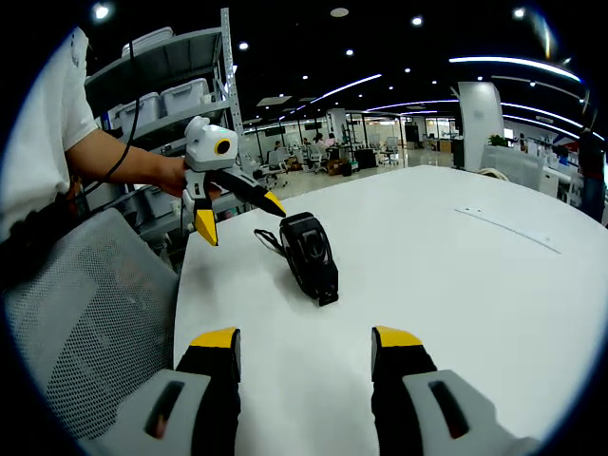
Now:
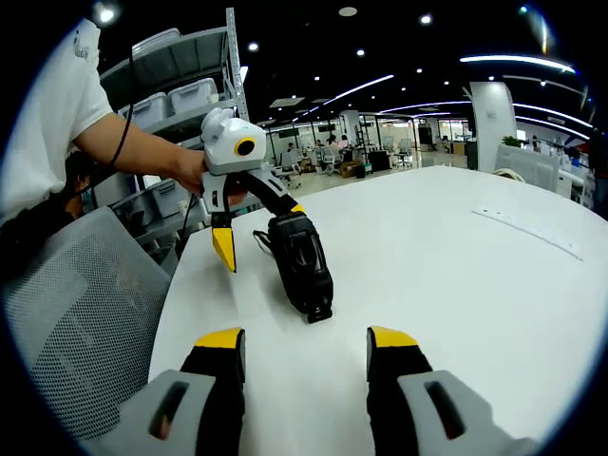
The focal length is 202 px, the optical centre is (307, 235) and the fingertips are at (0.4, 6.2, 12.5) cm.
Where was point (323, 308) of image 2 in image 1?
[331, 292]
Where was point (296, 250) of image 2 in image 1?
[309, 245]
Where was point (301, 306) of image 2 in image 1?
[313, 292]
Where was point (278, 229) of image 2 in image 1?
[292, 228]
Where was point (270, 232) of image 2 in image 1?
[282, 230]
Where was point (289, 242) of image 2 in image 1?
[303, 239]
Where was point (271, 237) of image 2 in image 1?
[284, 234]
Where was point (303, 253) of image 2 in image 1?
[315, 247]
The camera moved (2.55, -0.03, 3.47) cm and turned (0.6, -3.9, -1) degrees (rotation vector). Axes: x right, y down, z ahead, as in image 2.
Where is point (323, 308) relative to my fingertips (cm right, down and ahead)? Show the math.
Match in image 1: (331, 292)
Lens distortion: small
Without the rotation = (331, 292) rotated by (-0.6, 3.9, 1) degrees = (344, 295)
Parallax in x = 344 - 323 = 21 px
Pixels from centre = 344 - 307 = 37 px
Depth = (focal length × move right - pixels from centre × move ahead) / parallax = (202 × 2.55 - 37 × 3.47) / 21 = (515.1 - 128.39) / 21 = 386.71 / 21 = 18.4 cm
Right of the camera ≈ 1.5 cm
Down from the camera ≈ 7.0 cm
From the fingertips = (right, down, depth) - fingertips = (1.5, 7.0, 18.4) - (0.4, 6.2, 12.5) = (1.1, 0.8, 5.9) cm
Would closing now pinch that exact spot? no
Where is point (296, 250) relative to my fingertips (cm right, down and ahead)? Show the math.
Match in image 1: (309, 245)
Lens distortion: small
Without the rotation = (309, 245) rotated by (-0.6, 3.9, 1) degrees = (323, 247)
Parallax in x = 323 - 296 = 27 px
Pixels from centre = 323 - 307 = 16 px
Depth = (focal length × move right - pixels from centre × move ahead) / parallax = (202 × 2.55 - 16 × 3.47) / 27 = (515.1 - 55.52) / 27 = 459.58 / 27 = 17.0 cm
Right of the camera = (x - centre x) × depth / focal length = (296 - 307) × 17.0 / 202 = -0.9 cm
Down from the camera = (y - centre y) × depth / focal length = (250 - 235) × 17.0 / 202 = 1.3 cm
From the fingertips = (right, down, depth) - fingertips = (-0.9, 1.3, 17.0) - (0.4, 6.2, 12.5) = (-1.3, -4.9, 4.5) cm
Would closing now pinch that exact spot? no
